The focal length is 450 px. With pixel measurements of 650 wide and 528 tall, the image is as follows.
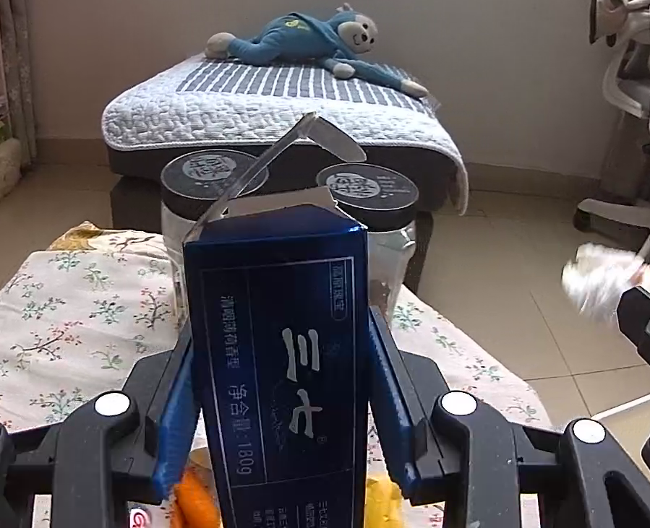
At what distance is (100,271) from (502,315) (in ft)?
2.530

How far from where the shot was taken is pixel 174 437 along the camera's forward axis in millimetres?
77

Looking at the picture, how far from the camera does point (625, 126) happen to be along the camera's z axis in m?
1.181

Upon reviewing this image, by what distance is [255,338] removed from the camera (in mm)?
94

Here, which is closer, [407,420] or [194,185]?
[407,420]

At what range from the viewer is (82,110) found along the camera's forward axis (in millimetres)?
1150

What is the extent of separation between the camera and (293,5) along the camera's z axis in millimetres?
1023

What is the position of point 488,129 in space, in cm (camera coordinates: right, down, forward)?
(50.5, -39.5, 125.3)

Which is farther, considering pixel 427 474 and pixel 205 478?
pixel 205 478

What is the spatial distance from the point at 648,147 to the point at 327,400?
1289 mm

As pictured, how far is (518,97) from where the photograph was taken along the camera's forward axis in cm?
119.0

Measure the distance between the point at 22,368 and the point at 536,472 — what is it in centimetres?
43.5

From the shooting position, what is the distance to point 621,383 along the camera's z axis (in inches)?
29.25

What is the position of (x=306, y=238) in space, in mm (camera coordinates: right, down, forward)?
(-4, -5, 93)

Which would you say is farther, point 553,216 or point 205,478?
point 553,216

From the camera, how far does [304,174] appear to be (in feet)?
2.125

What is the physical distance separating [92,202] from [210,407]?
1158 millimetres

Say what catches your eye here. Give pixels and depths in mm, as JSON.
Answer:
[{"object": "floral table", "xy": [56, 318], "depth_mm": 412}, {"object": "blue plush monkey", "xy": [317, 44], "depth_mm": 843}, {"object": "dark blue toothpaste box", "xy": [280, 383], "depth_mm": 97}]
